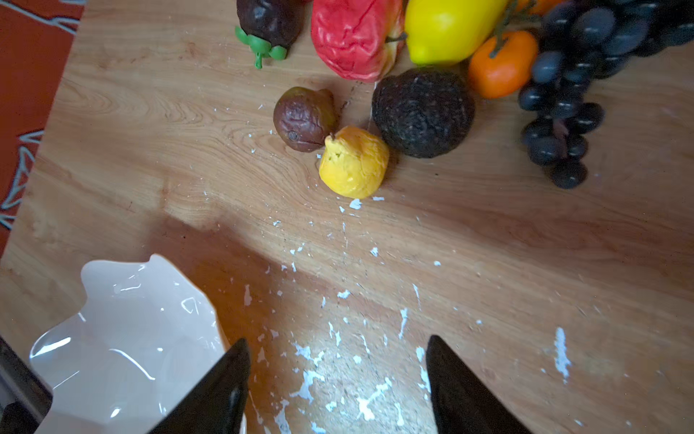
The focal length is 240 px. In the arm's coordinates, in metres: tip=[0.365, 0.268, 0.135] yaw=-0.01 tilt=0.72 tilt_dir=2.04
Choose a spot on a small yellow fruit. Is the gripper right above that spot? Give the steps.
Small yellow fruit: pixel (355, 157)
Going straight down, the gripper lands at: (389, 296)
Error right in the picture ≈ -0.012 m
Error up in the picture ≈ 0.097 m
Picture right, in the arm's axes = (cos(yaw), sin(yaw)) = (cos(-0.01), sin(-0.01)) = (1.000, -0.010)
Picture up, in the arm's axes = (-sin(yaw), cos(yaw)) = (0.010, 1.000)
Move = error right * picture right + error up * picture up = -0.012 * (1.000, -0.010) + 0.097 * (0.010, 1.000) = (-0.011, 0.097) m
Goal = tip + move = (0.365, 0.268) + (-0.011, 0.097) = (0.354, 0.365) m
Length of the move = sqrt((-0.011)^2 + 0.097^2) = 0.098 m
Lined up (within 0.02 m)? 0.098 >= 0.02, so no
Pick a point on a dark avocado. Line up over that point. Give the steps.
Dark avocado: pixel (423, 104)
Going straight down, the gripper lands at: (389, 296)
Error right in the picture ≈ 0.036 m
Error up in the picture ≈ 0.122 m
Picture right, in the arm's axes = (cos(yaw), sin(yaw)) = (cos(-0.01), sin(-0.01)) = (1.000, -0.010)
Picture up, in the arm's axes = (-sin(yaw), cos(yaw)) = (0.010, 1.000)
Move = error right * picture right + error up * picture up = 0.036 * (1.000, -0.010) + 0.122 * (0.010, 1.000) = (0.037, 0.122) m
Goal = tip + move = (0.365, 0.268) + (0.037, 0.122) = (0.402, 0.390) m
Length of the move = sqrt(0.037^2 + 0.122^2) = 0.127 m
Lined up already (within 0.02 m)? 0.127 >= 0.02, so no
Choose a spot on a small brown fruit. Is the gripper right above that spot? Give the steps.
Small brown fruit: pixel (304, 116)
Going straight down, the gripper lands at: (389, 296)
Error right in the picture ≈ -0.055 m
Error up in the picture ≈ 0.136 m
Picture right, in the arm's axes = (cos(yaw), sin(yaw)) = (cos(-0.01), sin(-0.01)) = (1.000, -0.010)
Picture up, in the arm's axes = (-sin(yaw), cos(yaw)) = (0.010, 1.000)
Move = error right * picture right + error up * picture up = -0.055 * (1.000, -0.010) + 0.136 * (0.010, 1.000) = (-0.054, 0.137) m
Goal = tip + move = (0.365, 0.268) + (-0.054, 0.137) = (0.311, 0.405) m
Length of the move = sqrt((-0.054)^2 + 0.137^2) = 0.147 m
Lined up (within 0.02 m)? 0.147 >= 0.02, so no
